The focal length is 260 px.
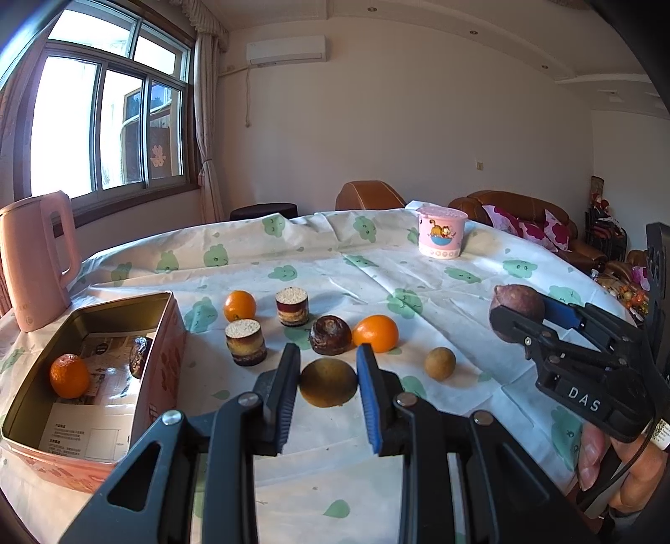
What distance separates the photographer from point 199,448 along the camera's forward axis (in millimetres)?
62

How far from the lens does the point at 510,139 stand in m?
2.074

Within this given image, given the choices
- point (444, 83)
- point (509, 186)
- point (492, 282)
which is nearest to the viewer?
point (492, 282)

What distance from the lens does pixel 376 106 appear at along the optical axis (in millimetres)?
2040

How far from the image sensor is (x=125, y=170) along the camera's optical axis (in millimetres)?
1190

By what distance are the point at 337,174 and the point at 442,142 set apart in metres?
1.182

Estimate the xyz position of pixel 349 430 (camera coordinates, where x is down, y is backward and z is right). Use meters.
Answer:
(0.094, -0.148, 0.014)

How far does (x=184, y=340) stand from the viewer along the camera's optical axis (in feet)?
0.750

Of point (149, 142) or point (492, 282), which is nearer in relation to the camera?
point (492, 282)

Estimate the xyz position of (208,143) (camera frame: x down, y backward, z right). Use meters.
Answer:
(-1.304, -1.890, -1.090)

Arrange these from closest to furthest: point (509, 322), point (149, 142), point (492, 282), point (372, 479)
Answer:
point (372, 479) → point (509, 322) → point (492, 282) → point (149, 142)

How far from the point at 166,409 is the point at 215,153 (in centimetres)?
258.4

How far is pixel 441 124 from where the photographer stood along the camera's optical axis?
208.3 cm

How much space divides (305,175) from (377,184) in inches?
43.50

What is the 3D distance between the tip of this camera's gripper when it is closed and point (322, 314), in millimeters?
150

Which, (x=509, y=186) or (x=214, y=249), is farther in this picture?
(x=509, y=186)

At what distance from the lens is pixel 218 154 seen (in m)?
2.133

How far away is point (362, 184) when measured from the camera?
1.512 m

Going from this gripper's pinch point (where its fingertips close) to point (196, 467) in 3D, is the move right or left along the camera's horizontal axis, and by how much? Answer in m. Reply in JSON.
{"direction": "left", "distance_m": 0.042}

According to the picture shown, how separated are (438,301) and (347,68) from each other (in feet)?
8.800

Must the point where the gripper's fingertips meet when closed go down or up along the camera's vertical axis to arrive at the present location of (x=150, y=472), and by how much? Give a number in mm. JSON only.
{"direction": "down", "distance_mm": 17}

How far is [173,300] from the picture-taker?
0.743 feet

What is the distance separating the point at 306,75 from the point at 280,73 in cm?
26.4

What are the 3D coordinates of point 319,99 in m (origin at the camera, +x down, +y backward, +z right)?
(-1.827, -2.014, -0.078)

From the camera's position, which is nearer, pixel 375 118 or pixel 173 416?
pixel 173 416

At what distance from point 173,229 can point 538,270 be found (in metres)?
2.131

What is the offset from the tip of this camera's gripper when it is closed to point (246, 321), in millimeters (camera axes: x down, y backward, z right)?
(-3, -89, -72)
